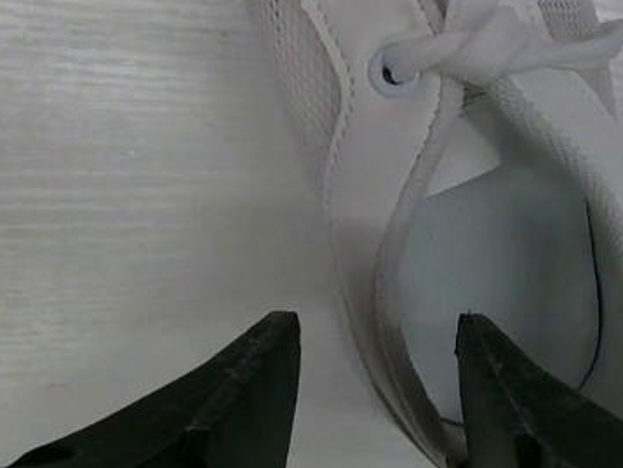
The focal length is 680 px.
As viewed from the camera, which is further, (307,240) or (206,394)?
(307,240)

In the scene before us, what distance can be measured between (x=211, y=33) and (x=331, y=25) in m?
0.07

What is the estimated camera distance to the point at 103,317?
0.665 ft

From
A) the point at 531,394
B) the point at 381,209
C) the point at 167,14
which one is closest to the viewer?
the point at 531,394

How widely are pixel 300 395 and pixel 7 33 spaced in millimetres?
127

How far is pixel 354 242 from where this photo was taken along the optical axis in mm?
129

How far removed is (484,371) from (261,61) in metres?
0.12

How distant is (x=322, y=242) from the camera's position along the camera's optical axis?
0.657 ft

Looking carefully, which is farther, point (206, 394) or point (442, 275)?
point (442, 275)

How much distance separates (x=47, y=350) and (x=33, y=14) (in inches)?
3.59

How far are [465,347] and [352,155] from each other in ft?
0.14

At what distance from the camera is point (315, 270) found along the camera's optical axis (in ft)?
0.66

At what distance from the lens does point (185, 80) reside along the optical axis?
7.47 inches

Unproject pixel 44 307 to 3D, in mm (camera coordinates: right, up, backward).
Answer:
(-74, -21, -201)

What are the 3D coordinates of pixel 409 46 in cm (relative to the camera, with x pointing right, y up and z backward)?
(1.7, 3.2, -11.4)

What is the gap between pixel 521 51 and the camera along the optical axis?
0.12 metres

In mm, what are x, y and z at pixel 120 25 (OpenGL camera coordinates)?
(-49, 54, -186)

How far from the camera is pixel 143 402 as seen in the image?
0.316 ft

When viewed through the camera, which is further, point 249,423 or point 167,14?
point 167,14

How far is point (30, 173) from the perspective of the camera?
0.635 ft

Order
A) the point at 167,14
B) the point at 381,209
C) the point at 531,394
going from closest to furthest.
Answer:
the point at 531,394
the point at 381,209
the point at 167,14

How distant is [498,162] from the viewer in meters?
0.13

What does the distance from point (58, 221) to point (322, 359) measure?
84 millimetres
